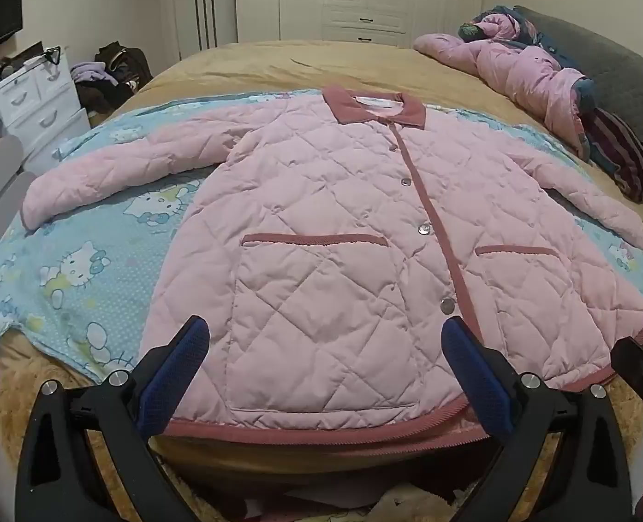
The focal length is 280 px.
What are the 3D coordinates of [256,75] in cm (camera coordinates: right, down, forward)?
(-21.5, -60.1, 76.5)

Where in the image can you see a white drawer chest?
[39,97]

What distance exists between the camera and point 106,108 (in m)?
1.12

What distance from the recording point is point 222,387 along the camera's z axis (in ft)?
0.65

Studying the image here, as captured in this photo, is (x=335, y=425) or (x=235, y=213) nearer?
(x=335, y=425)

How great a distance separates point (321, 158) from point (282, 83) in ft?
1.57

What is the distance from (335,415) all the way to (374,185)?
288 mm

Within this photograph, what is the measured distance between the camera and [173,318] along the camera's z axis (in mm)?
220

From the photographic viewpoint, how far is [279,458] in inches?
7.38

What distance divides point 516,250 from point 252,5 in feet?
9.27

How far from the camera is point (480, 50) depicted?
3.194 ft

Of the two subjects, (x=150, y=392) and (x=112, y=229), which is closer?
(x=150, y=392)

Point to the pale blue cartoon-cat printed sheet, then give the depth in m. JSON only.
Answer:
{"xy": [94, 262], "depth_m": 0.286}

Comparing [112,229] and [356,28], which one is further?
[356,28]

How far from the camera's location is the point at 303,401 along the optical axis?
19.2 cm

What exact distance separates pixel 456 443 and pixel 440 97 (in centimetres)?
88.6

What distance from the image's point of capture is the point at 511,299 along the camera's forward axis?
23.6 cm

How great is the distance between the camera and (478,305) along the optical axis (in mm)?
241

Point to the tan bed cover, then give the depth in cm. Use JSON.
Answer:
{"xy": [278, 59], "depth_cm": 99.8}

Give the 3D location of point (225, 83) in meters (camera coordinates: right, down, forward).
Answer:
(-0.306, -0.557, 0.734)
